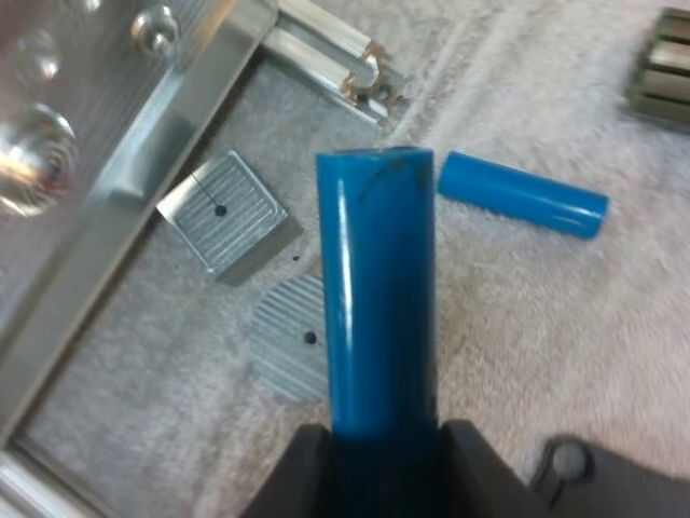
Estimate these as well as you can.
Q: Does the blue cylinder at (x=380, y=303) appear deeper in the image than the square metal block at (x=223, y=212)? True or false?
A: False
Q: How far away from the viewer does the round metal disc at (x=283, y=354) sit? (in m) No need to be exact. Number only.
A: 0.25
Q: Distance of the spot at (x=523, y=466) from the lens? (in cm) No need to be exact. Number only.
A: 26
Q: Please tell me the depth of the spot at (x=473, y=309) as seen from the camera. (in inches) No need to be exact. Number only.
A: 11
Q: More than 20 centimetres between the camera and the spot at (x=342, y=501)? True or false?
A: False
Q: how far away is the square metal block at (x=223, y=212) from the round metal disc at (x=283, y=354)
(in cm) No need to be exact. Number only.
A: 6
